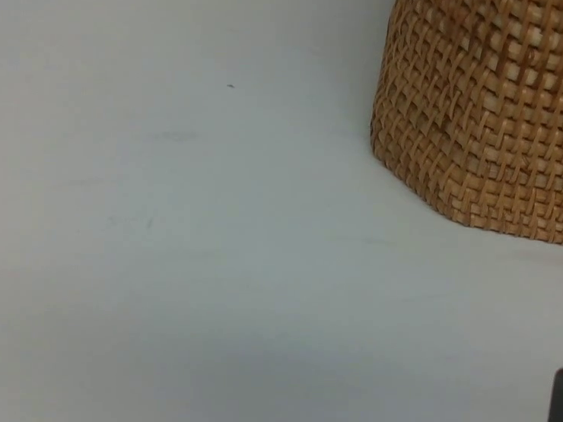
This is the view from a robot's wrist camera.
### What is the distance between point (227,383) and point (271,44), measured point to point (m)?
0.223

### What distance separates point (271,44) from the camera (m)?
0.394

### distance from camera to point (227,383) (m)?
0.231

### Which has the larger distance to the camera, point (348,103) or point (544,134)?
point (348,103)

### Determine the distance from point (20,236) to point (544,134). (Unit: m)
0.205

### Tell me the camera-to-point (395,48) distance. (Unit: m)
0.305

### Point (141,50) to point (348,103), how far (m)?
0.112

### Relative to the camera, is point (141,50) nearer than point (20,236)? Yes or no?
no

